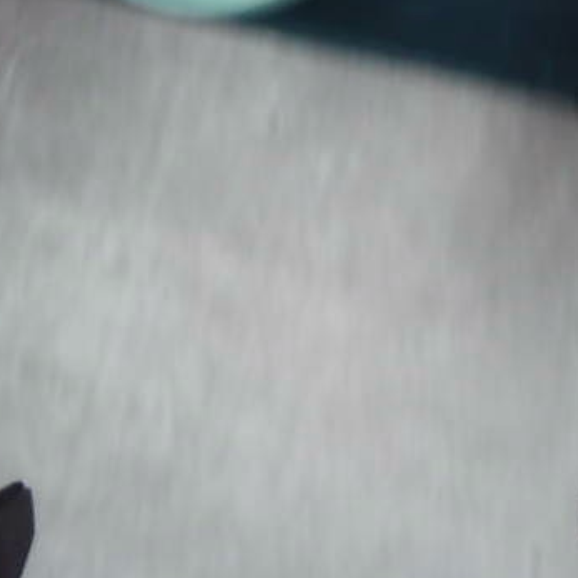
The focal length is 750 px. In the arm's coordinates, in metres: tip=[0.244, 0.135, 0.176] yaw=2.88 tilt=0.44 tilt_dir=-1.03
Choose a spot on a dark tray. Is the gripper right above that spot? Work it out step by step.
Dark tray: pixel (545, 9)
Spot straight below the gripper: (445, 381)
Gap right in the picture ≈ 0.028 m
Gap up in the picture ≈ 0.123 m
Picture right, in the arm's axes = (cos(yaw), sin(yaw)) = (cos(2.88), sin(2.88)) = (-0.966, 0.259)
Picture up, in the arm's axes = (-sin(yaw), cos(yaw)) = (-0.259, -0.966)
Move = gap right × picture right + gap up × picture up = 0.028 × (-0.966, 0.259) + 0.123 × (-0.259, -0.966) = (-0.059, -0.112) m
Goal = tip + move = (0.244, 0.135) + (-0.059, -0.112) = (0.185, 0.023) m
Length of the move = √((-0.059)² + (-0.112)²) = 0.127 m
Lined up (within 0.02 m)? 0.127 ≥ 0.02, so no
